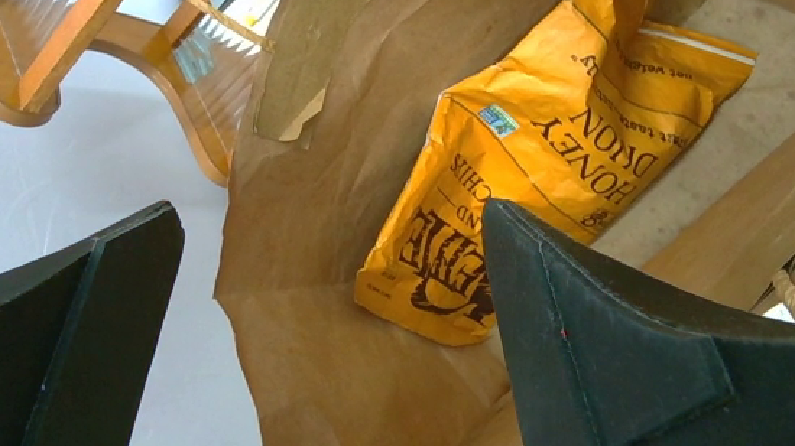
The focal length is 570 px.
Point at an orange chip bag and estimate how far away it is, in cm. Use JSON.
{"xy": [565, 127], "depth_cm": 34.1}
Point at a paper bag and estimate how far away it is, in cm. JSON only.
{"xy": [360, 400], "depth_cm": 29.8}
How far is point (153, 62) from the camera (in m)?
0.411
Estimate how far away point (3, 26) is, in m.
0.321
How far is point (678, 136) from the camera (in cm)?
36.1
